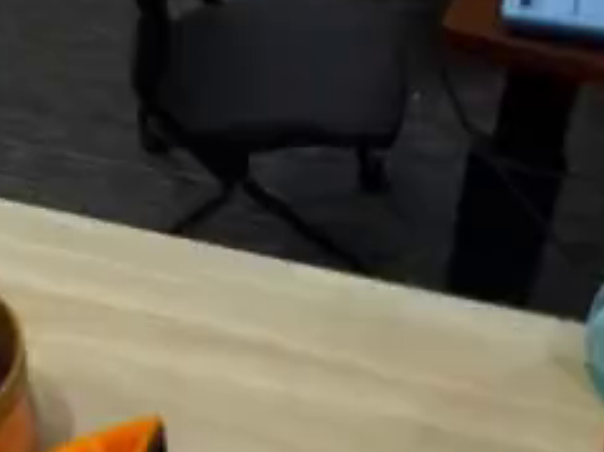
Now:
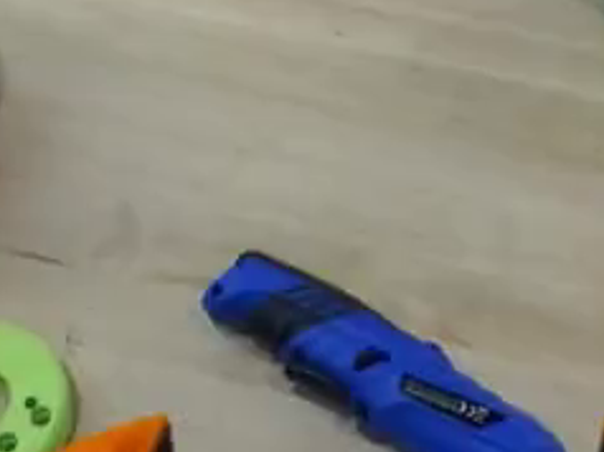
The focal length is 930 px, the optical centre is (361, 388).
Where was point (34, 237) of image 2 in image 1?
out of view
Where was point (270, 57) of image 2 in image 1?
[302, 421]
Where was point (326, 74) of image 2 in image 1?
[348, 437]
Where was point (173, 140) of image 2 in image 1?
out of view
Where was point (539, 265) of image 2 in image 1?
out of view
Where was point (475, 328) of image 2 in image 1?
out of view
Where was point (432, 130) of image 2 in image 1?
out of view
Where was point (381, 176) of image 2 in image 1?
out of view
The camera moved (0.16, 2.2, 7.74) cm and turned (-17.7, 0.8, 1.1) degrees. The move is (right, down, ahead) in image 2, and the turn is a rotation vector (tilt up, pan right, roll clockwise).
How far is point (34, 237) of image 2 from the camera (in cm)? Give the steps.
In image 1: out of view, so can't triangulate
Depth by eye ≈ 51.1 cm
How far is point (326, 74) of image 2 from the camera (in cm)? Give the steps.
In image 1: (348, 437)
Lens distortion: small
Corrected for the turn = (348, 437) rotated by (17.7, -0.8, -1.1) degrees = (332, 145)
Disparity in y = 145 − 74 = 71 px
Pixels from centre = 145 − 388 = -243 px
Depth = (focal length × move down − pixels from centre × move ahead) / disparity = (930 × 2.2 − (-243) × 7.74) / 71 = (2046 − (-1880.82)) / 71 = 3926.82 / 71 = 55.3 cm
